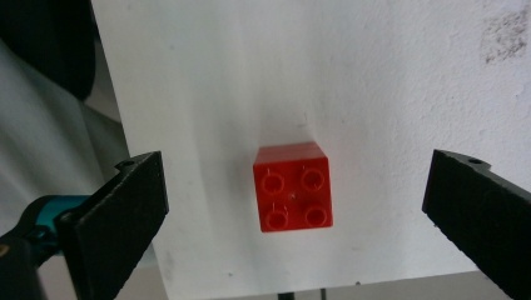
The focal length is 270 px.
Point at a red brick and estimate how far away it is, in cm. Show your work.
Location: (291, 186)
Opposite edges: (255, 191), (330, 183)
Size in pixels = √((330 − 255)² + (191 − 183)²) = 75 px
Physical size ≈ 3.1 cm
Distance = focal length × physical size / size in pixels = 270 × 3.1 / 75 = 11.2 cm
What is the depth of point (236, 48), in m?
0.139
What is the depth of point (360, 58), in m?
0.139
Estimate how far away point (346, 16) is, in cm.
13.6
